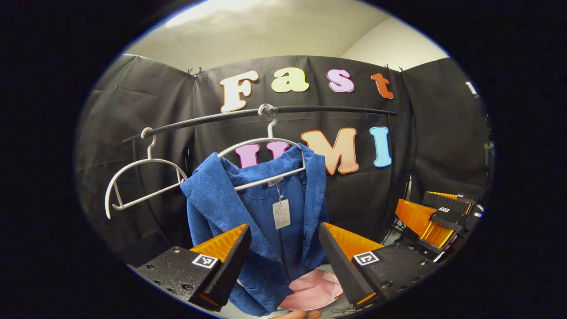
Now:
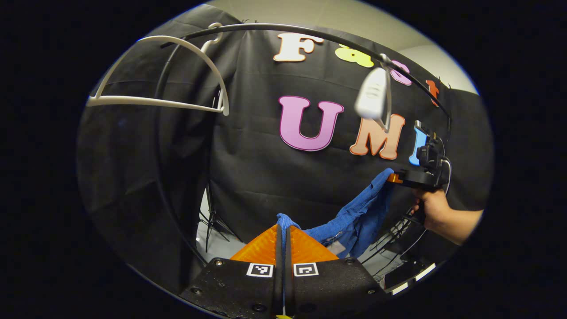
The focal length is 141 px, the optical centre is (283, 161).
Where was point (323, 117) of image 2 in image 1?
[274, 156]
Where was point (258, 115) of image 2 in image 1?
hidden
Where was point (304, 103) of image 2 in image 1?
[255, 148]
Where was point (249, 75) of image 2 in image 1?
[206, 132]
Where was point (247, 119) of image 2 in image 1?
hidden
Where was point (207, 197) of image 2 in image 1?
hidden
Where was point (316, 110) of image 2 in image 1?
[266, 151]
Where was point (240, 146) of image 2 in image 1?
hidden
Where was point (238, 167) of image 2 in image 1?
hidden
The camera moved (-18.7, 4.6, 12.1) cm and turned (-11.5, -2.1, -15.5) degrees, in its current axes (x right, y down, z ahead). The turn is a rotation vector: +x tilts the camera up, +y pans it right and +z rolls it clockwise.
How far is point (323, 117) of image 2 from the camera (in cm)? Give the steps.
Match in image 1: (274, 156)
Lens distortion: too large to triangulate
Depth ≈ 64.5 cm
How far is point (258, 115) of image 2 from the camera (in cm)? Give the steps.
Match in image 1: hidden, so can't triangulate
Depth ≈ 66.9 cm
